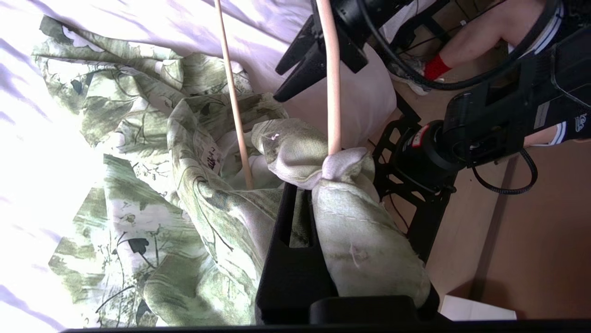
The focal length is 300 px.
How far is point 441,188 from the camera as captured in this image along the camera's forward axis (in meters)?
0.479

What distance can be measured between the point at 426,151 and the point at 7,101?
1.747 ft

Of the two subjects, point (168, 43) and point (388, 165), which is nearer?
point (168, 43)

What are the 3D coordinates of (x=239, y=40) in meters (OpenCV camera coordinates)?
(-0.086, -0.200, 0.455)

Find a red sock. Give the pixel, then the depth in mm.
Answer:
(436, 67), 1267 mm

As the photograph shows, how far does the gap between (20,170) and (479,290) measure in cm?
153.7

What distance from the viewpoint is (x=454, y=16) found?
1.476m

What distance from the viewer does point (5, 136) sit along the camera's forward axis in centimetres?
32.0

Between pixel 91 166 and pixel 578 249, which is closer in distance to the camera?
pixel 91 166

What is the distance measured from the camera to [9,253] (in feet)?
1.006

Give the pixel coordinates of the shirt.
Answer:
(184, 194)

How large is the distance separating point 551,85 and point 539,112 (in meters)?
0.033

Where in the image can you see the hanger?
[334, 93]

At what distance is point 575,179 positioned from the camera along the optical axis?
144.8 centimetres

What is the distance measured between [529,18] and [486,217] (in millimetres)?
842

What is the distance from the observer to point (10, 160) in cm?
32.1

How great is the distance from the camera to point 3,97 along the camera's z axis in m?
0.328

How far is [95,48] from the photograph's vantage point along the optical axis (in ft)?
1.198

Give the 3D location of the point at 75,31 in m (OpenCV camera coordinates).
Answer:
(-0.276, -0.174, 0.369)

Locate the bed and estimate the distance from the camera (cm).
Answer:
(27, 152), 32.4 cm
